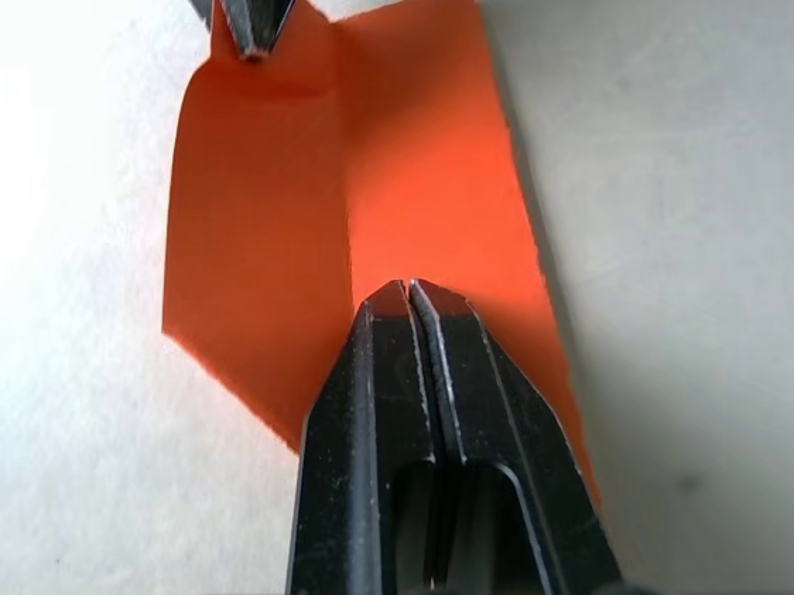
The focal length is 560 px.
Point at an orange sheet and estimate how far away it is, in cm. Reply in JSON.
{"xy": [344, 166], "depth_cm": 12.0}
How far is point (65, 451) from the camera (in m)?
0.120
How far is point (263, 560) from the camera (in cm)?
9.9
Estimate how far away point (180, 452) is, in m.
0.112
